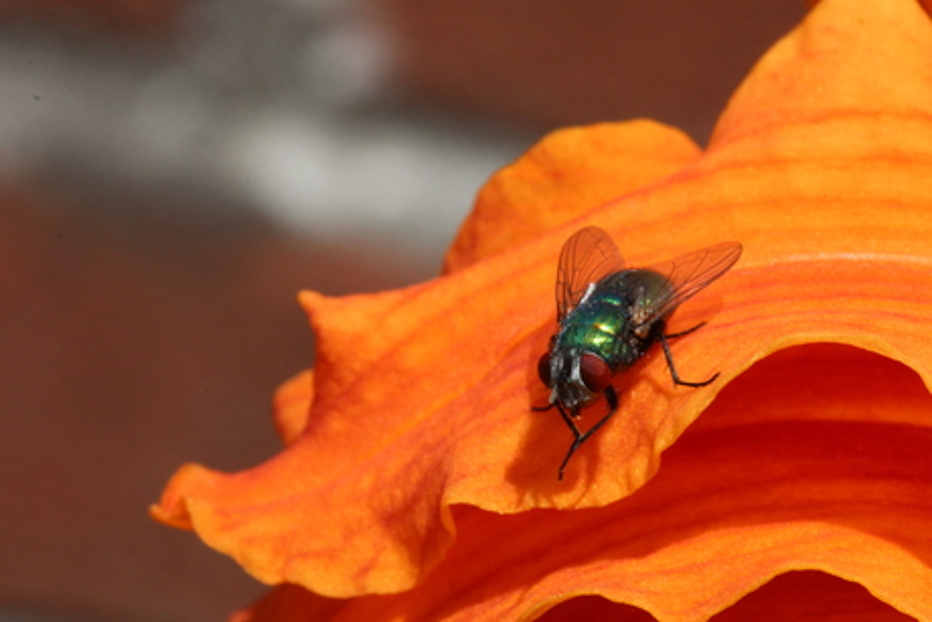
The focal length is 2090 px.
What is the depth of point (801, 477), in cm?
9.3
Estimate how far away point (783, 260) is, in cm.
9.6
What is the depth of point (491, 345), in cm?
10.1
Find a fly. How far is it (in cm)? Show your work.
Location: (614, 321)
Edges: (544, 410), (726, 242)
Apparent size = sqrt((726 - 544)**2 + (410 - 242)**2) = 248 px
Real size ~ 1.2 cm
Depth = focal length * real size / apparent size = 2090 * 1.2 / 248 = 10.1 cm
